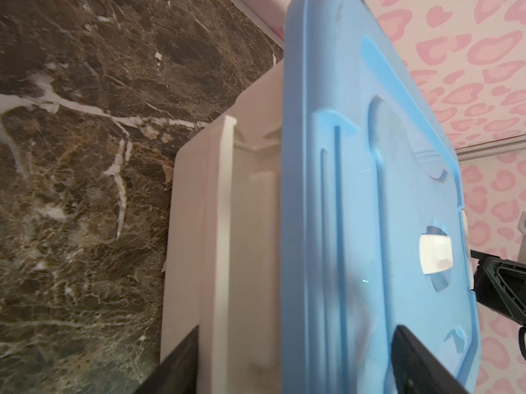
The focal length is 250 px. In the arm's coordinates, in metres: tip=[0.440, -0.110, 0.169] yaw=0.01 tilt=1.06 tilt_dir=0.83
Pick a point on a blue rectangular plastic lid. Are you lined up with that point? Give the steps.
Blue rectangular plastic lid: at (372, 190)
Going straight down, the gripper lands at: (297, 341)
Error right in the picture ≈ 0.039 m
Error up in the picture ≈ 0.059 m
Picture right, in the arm's axes = (cos(yaw), sin(yaw)) = (cos(0.01), sin(0.01)) = (1.000, 0.010)
Picture up, in the arm's axes = (-sin(yaw), cos(yaw)) = (-0.010, 1.000)
Move = error right · picture right + error up · picture up = 0.039 · (1.000, 0.010) + 0.059 · (-0.010, 1.000) = (0.038, 0.059) m
New position = tip + move = (0.440, -0.110) + (0.038, 0.059) = (0.478, -0.051) m
Length of the move = √(0.038² + 0.059²) = 0.070 m
Lined up (within 0.02 m)? 0.070 ≥ 0.02, so no
